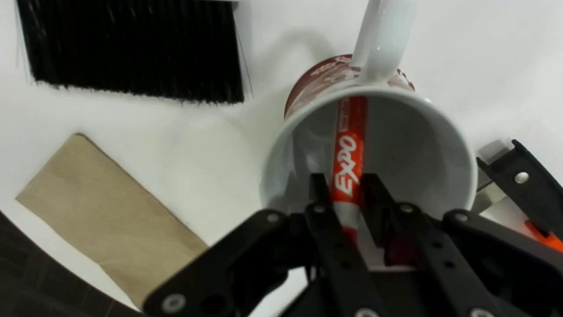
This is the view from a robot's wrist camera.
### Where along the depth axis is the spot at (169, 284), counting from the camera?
8.8 cm from the camera.

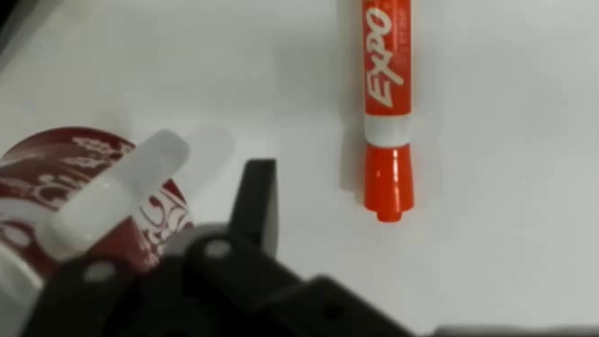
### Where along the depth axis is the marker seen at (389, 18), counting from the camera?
21.0 cm from the camera.

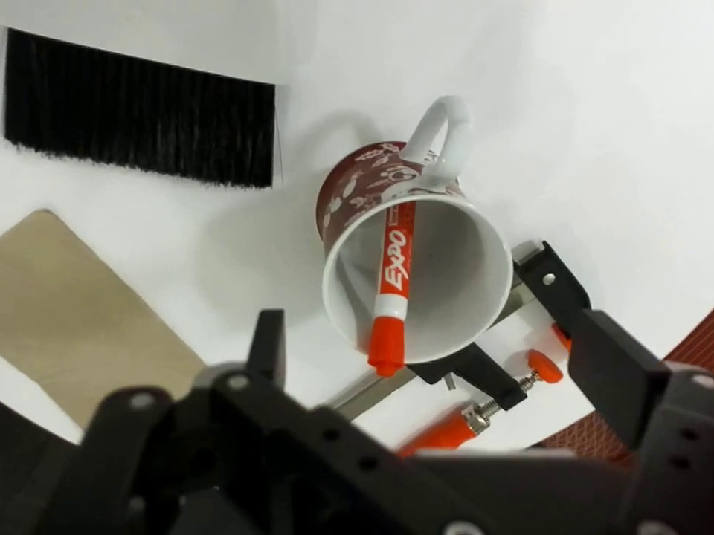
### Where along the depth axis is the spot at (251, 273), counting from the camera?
34.7 cm from the camera.

